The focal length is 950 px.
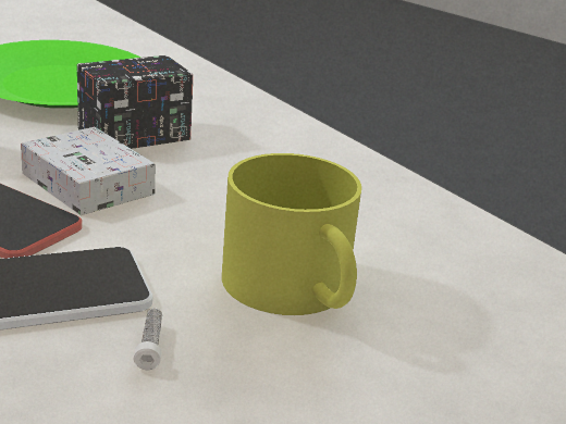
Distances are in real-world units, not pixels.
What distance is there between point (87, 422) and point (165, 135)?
0.38 m

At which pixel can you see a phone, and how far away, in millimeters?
[17,292], 604 millimeters

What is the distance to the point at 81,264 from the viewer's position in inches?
25.23

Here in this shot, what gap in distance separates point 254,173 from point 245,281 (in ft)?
0.26

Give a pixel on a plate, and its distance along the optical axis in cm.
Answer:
(34,70), 97.3 cm

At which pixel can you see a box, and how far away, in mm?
[88, 170], 726 mm

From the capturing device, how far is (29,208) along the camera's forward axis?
70.5cm

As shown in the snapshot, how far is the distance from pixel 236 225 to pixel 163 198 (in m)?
0.16

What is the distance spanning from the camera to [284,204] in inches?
26.76

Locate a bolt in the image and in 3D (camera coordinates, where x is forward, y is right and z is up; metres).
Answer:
(149, 341), at (0.557, -0.078, -0.076)

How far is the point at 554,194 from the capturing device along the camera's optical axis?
101.16 inches

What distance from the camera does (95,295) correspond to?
24.00 inches

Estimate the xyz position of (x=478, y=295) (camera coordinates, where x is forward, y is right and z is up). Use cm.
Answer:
(66.5, 13.8, -5.9)

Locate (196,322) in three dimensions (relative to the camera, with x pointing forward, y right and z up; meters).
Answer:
(0.606, -0.055, -0.070)

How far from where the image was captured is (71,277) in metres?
0.62

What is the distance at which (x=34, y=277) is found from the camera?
2.040 ft

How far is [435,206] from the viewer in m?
0.79
